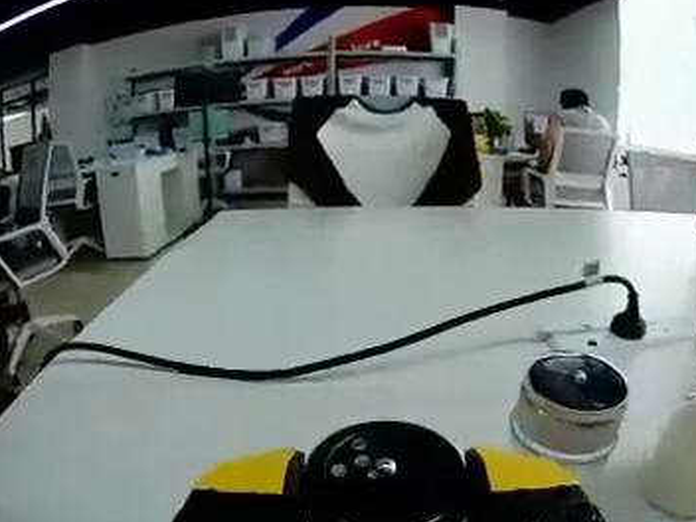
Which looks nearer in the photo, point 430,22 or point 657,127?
point 657,127

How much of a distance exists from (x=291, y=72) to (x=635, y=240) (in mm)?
4757

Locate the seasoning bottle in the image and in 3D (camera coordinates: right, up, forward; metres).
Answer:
(384,515), at (0.007, -0.060, 0.086)

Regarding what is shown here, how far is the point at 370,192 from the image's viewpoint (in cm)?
97.4

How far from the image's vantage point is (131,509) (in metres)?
0.176

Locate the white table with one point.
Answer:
(337, 293)

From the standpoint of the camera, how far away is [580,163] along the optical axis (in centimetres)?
220.2

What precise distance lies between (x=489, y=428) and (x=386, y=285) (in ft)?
0.840

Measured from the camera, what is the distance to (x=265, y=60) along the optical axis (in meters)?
4.604

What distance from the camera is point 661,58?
252.8cm

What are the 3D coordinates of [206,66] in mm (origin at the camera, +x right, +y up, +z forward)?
(-1786, 2384, 4532)

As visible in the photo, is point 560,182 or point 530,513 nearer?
point 530,513

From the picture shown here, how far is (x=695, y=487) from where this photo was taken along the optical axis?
131 millimetres

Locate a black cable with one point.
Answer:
[337,358]

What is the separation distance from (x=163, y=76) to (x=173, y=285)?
208.45 inches

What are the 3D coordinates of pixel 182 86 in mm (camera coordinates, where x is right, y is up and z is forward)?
(-1453, 1501, 3177)

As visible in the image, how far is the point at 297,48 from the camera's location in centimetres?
465.8

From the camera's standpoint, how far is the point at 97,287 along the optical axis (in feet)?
8.180

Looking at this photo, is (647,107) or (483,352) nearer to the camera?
(483,352)

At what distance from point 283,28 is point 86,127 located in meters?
3.009
